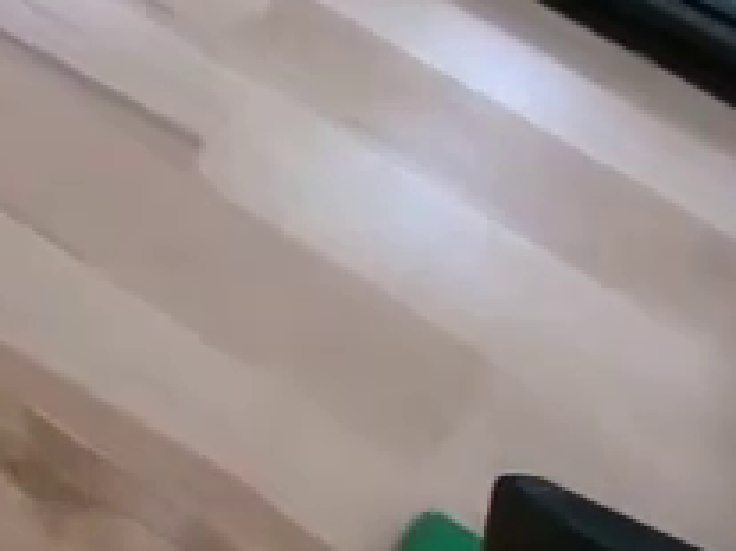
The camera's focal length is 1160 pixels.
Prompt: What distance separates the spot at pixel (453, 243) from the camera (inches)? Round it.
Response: About 14 inches.

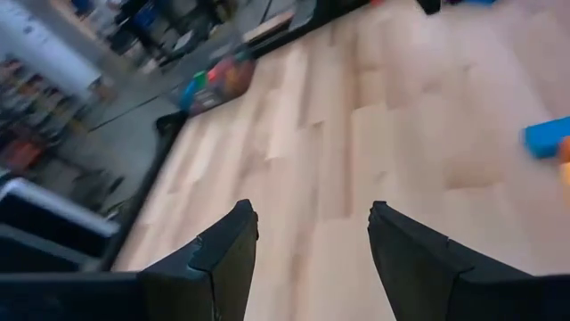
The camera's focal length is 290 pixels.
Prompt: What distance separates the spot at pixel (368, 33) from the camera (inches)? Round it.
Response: About 19 inches.

